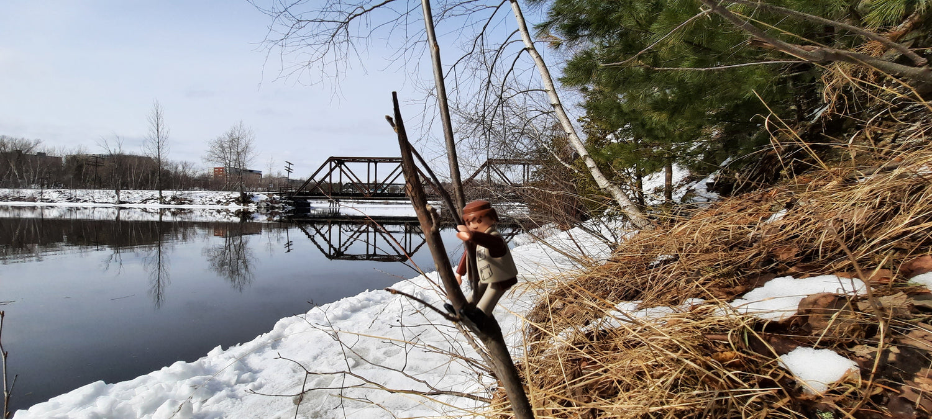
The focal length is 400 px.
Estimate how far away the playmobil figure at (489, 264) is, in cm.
71.7
